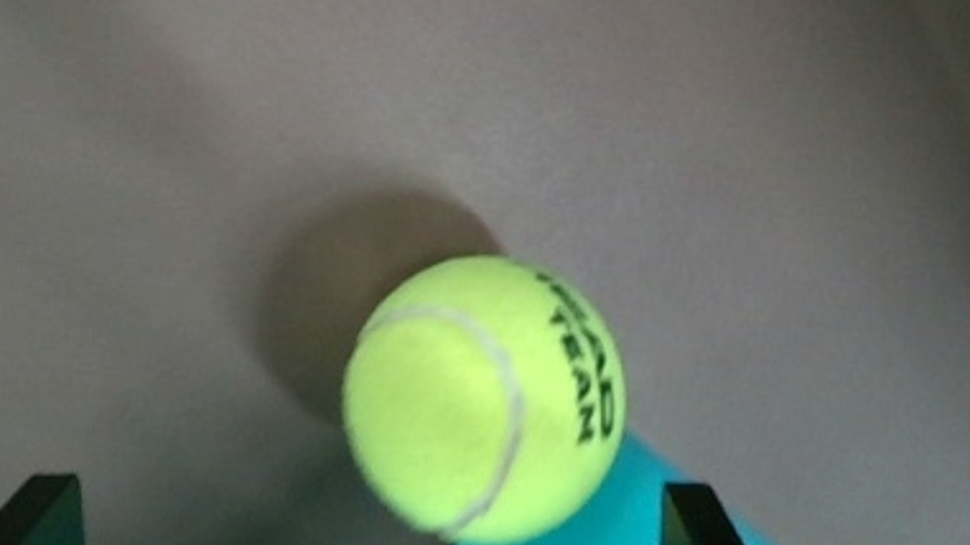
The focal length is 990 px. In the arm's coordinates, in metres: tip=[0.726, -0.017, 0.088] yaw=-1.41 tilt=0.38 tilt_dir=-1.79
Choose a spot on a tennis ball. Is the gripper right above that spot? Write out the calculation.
Tennis ball: pixel (485, 380)
Going straight down, the gripper lands at: (264, 290)
Gap right in the picture ≈ 0.037 m
Gap up in the picture ≈ -0.005 m
Picture right, in the arm's axes = (cos(yaw), sin(yaw)) = (cos(-1.41), sin(-1.41)) = (0.160, -0.987)
Picture up, in the arm's axes = (-sin(yaw), cos(yaw)) = (0.987, 0.160)
Move = gap right * picture right + gap up * picture up = 0.037 * (0.160, -0.987) + (-0.005) * (0.987, 0.160) = (0.001, -0.037) m
Goal = tip + move = (0.726, -0.017) + (0.001, -0.037) = (0.727, -0.054) m
Length of the move = sqrt(0.001^2 + (-0.037)^2) = 0.037 m
Lined up (within 0.02 m)? 0.037 >= 0.02, so no
